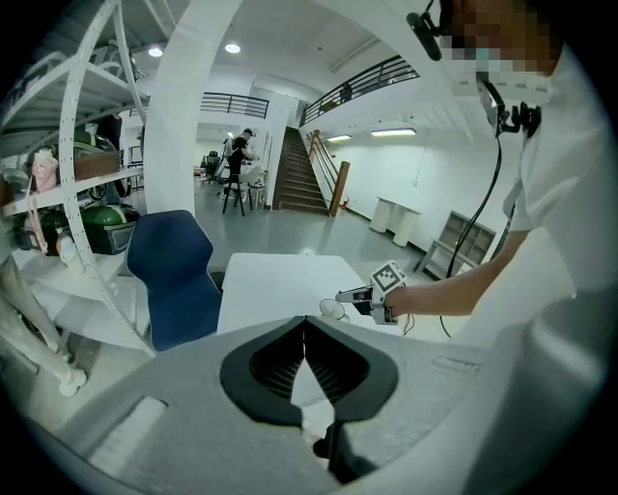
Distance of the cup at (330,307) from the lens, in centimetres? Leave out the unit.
40.9
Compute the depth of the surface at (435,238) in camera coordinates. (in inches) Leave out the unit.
92.7
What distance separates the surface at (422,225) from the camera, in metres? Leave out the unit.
2.589
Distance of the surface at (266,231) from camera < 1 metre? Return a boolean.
false
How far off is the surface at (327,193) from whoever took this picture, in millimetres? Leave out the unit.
3864
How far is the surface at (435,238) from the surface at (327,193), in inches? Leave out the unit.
110.1
